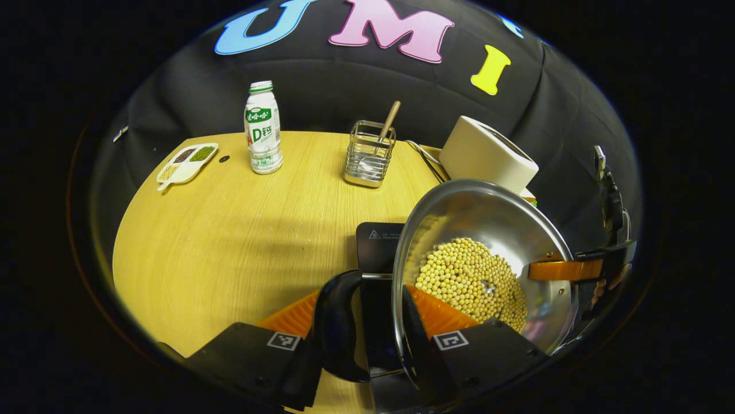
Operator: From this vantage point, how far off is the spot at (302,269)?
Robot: 20.6 centimetres.
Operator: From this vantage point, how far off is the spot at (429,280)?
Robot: 17.6 centimetres.
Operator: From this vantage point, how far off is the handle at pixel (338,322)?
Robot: 8.3 centimetres.
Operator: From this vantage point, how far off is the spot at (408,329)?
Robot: 7.7 centimetres.
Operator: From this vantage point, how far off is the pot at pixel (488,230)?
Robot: 22.1 centimetres.
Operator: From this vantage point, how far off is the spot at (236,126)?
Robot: 41.3 centimetres.
